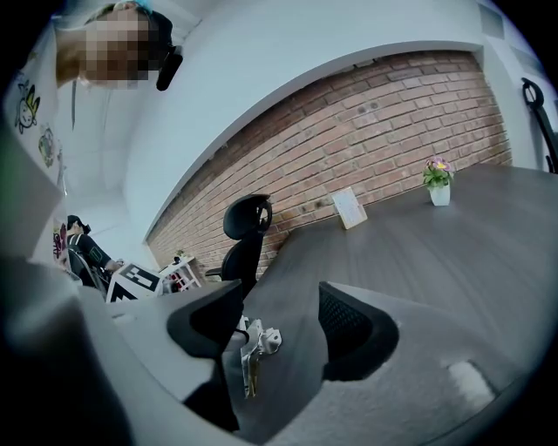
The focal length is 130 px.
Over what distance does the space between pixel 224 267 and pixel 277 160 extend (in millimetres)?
588

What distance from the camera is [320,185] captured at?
64.8cm

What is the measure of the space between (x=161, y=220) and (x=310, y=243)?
2.117 m

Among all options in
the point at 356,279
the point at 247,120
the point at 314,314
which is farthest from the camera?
the point at 247,120

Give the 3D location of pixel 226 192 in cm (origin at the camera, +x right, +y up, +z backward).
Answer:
(-37.8, 18.7, -89.8)

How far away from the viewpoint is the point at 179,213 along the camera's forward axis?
4.163 feet

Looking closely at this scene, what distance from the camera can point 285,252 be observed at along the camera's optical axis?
0.527 metres

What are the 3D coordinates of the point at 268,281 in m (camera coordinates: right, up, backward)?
(-0.034, -0.191, -0.378)

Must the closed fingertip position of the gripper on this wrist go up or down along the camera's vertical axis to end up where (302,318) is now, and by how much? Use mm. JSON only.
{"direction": "down", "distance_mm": 133}

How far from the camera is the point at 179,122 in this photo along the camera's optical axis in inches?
27.62

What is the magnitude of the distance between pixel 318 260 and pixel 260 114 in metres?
0.788

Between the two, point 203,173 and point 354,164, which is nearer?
point 354,164

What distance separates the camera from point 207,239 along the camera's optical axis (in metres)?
1.173

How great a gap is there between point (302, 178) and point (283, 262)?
441 millimetres

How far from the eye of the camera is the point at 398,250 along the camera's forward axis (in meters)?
0.242

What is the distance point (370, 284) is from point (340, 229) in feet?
1.008

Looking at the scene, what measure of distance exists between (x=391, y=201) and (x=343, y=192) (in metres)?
0.251

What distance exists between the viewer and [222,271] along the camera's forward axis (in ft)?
1.153

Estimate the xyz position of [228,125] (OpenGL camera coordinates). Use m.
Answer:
(-0.262, 0.485, -0.581)

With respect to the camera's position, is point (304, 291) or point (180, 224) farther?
point (180, 224)

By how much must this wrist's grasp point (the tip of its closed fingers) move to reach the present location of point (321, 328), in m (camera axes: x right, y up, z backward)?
(0.076, -0.128, -0.069)

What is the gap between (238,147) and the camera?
2.447 feet

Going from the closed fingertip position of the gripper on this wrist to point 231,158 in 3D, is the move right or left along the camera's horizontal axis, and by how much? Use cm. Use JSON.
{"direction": "left", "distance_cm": 30.4}

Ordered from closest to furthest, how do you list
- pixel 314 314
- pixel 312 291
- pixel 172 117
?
pixel 314 314, pixel 312 291, pixel 172 117

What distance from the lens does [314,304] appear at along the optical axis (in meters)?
0.232

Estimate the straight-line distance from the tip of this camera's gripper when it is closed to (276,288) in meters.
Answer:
0.260
